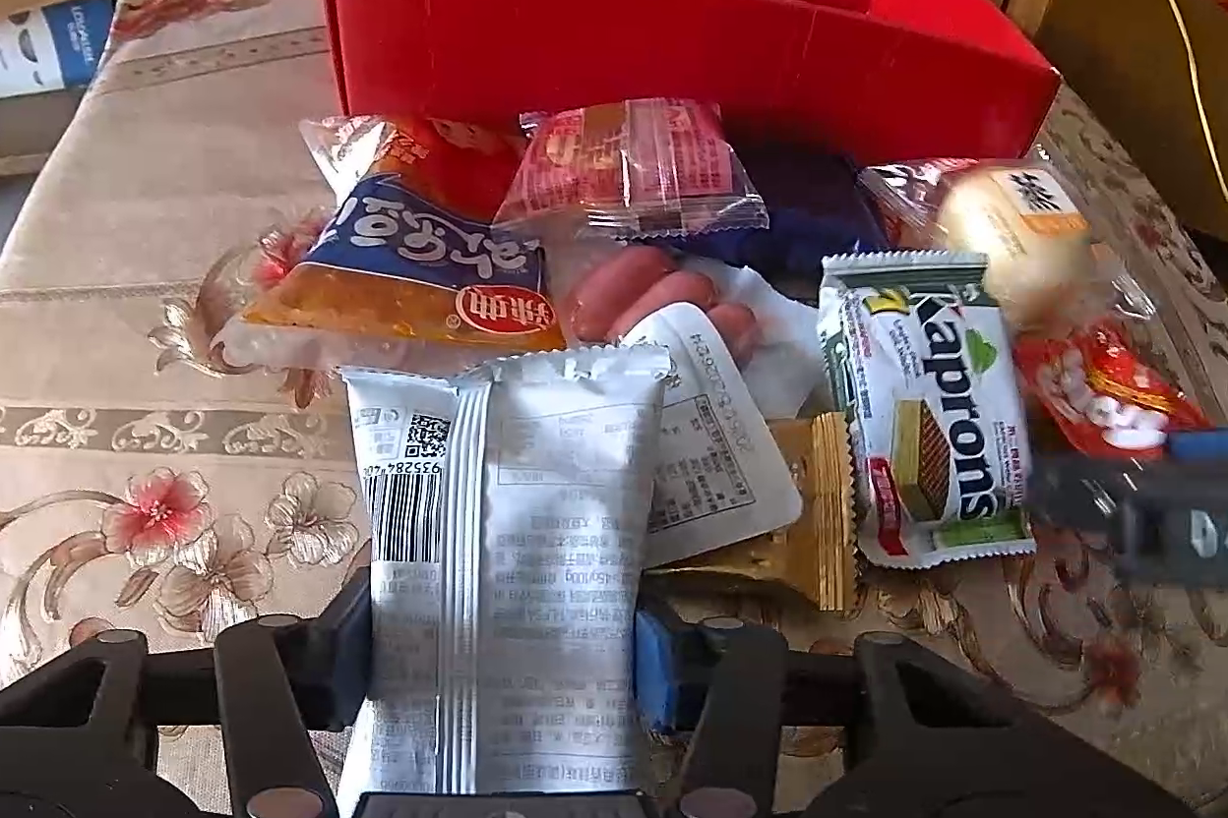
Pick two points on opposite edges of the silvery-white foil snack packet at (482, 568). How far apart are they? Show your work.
Physical size ≈ 4.9 cm
Edges: (371, 567), (642, 571)
Size in pixels = √((642 - 371)² + (571 - 567)²) = 271 px
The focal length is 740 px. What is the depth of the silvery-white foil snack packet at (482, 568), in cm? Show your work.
Depth = focal length × physical size / size in pixels = 740 × 4.9 / 271 = 13.4 cm
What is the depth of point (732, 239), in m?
0.211
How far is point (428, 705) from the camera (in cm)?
12.0
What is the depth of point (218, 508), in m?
0.176
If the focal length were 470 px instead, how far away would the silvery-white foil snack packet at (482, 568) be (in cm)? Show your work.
Depth = focal length × physical size / size in pixels = 470 × 4.9 / 271 = 8.5 cm
